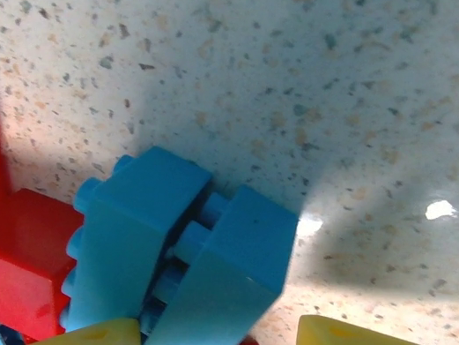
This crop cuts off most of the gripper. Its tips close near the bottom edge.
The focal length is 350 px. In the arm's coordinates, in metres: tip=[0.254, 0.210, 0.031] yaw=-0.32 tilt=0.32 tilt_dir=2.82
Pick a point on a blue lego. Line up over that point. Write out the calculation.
Blue lego: at (237, 246)
Spot straight below the gripper: (216, 332)
Error right in the image ≈ 0.006 m
Error up in the image ≈ 0.030 m
Image right, in the arm's axes = (cos(yaw), sin(yaw)) = (cos(-0.32), sin(-0.32)) = (0.949, -0.315)
Image up, in the arm's axes = (-sin(yaw), cos(yaw)) = (0.315, 0.949)
Move = error right · image right + error up · image up = 0.006 · (0.949, -0.315) + 0.030 · (0.315, 0.949) = (0.015, 0.027) m
New position = tip + move = (0.254, 0.210) + (0.015, 0.027) = (0.269, 0.237) m
Distance to move = √(0.015² + 0.027²) = 0.031 m
Lined up before moving (within 0.02 m)? 0.031 ≥ 0.02, so no
